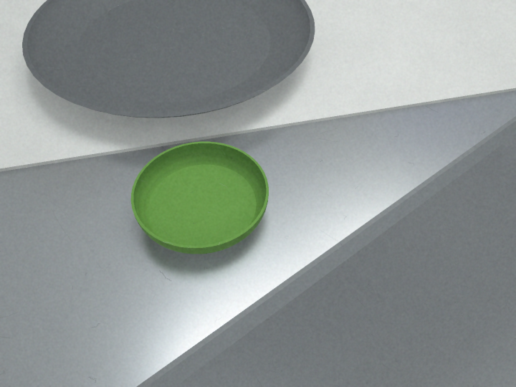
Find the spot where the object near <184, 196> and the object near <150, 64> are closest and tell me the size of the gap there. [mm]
18 millimeters.
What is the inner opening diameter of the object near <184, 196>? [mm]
71 millimeters.
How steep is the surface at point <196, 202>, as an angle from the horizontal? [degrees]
0 degrees.
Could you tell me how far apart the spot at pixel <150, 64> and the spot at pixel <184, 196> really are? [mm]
125 millimeters.
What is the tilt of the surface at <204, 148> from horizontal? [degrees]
81 degrees.
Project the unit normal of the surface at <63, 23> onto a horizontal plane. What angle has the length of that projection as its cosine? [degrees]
65 degrees.
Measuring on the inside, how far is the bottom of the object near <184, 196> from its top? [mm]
13 millimeters.
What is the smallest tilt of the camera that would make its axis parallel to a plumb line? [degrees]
39 degrees.
